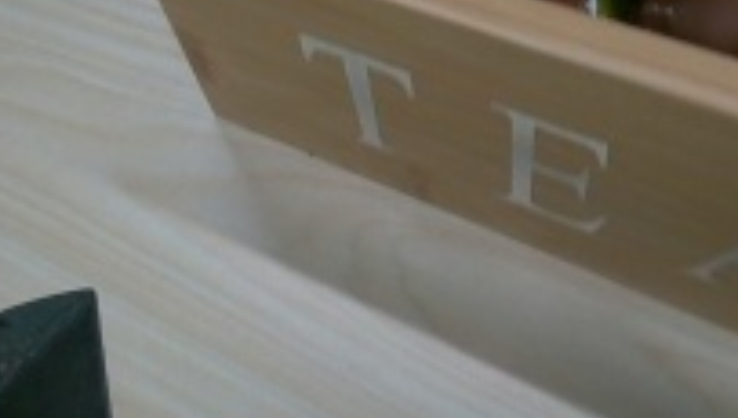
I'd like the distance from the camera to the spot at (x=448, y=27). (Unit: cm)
16.5 centimeters
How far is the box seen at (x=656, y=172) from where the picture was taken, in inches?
6.5 inches
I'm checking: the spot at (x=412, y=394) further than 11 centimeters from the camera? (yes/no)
yes
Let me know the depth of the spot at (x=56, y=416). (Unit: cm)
7.6 centimeters
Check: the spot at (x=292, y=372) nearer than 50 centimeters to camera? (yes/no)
yes
